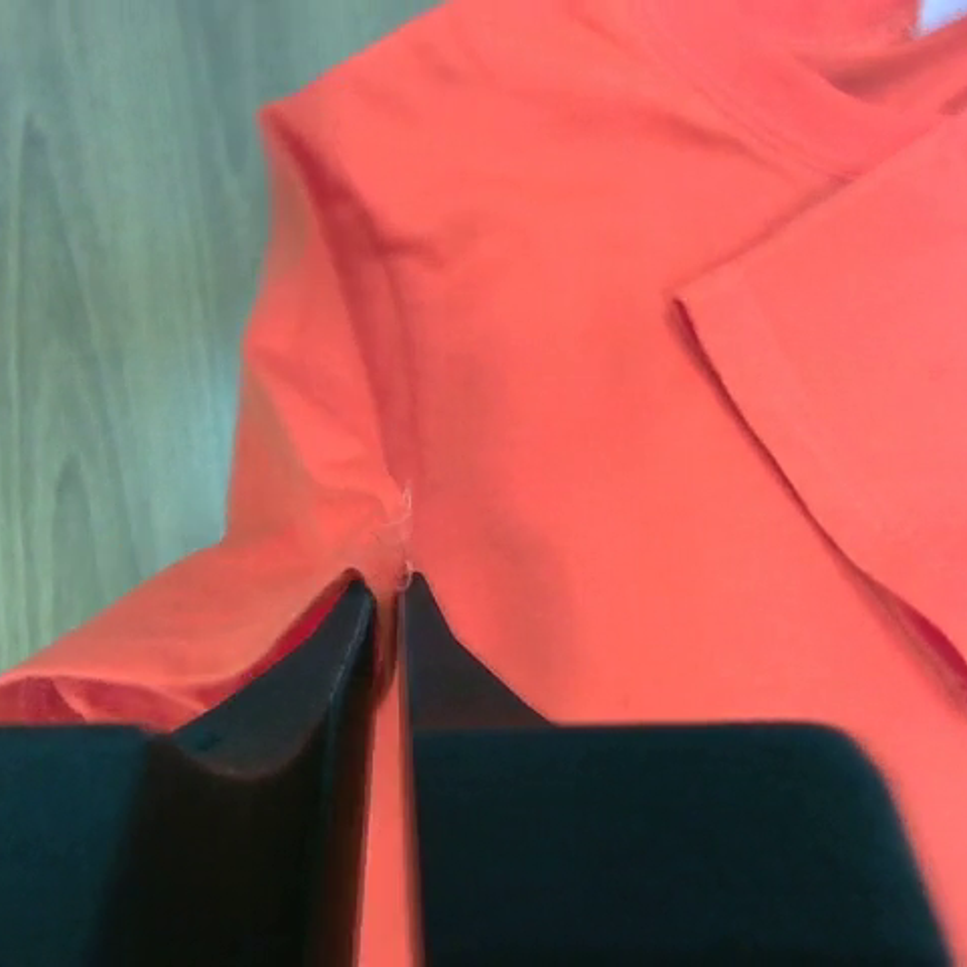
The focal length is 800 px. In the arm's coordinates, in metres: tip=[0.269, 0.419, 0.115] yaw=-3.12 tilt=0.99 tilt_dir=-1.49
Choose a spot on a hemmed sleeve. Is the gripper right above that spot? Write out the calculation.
Hemmed sleeve: pixel (299, 401)
Spot straight below the gripper: (426, 586)
Offset right in the image ~ -0.030 m
Offset up in the image ~ 0.049 m
Image right, in the arm's axes = (cos(yaw), sin(yaw)) = (cos(-3.12), sin(-3.12)) = (-1.000, -0.022)
Image up, in the arm's axes = (-sin(yaw), cos(yaw)) = (0.022, -1.000)
Move = offset right * image right + offset up * image up = -0.030 * (-1.000, -0.022) + 0.049 * (0.022, -1.000) = (0.031, -0.048) m
New position = tip + move = (0.269, 0.419) + (0.031, -0.048) = (0.300, 0.371) m
Distance to move = sqrt(0.031**2 + (-0.048)**2) = 0.057 m
Lined up (within 0.02 m)? 0.057 >= 0.02, so no
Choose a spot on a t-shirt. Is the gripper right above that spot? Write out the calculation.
T-shirt: pixel (651, 337)
Spot straight below the gripper: (426, 586)
Offset right in the image ~ 0.068 m
Offset up in the image ~ 0.073 m
Image right, in the arm's axes = (cos(yaw), sin(yaw)) = (cos(-3.12), sin(-3.12)) = (-1.000, -0.022)
Image up, in the arm's axes = (-sin(yaw), cos(yaw)) = (0.022, -1.000)
Move = offset right * image right + offset up * image up = 0.068 * (-1.000, -0.022) + 0.073 * (0.022, -1.000) = (-0.066, -0.074) m
New position = tip + move = (0.269, 0.419) + (-0.066, -0.074) = (0.203, 0.345) m
Distance to move = sqrt((-0.066)**2 + (-0.074)**2) = 0.099 m
Lined up (within 0.02 m)? 0.099 >= 0.02, so no
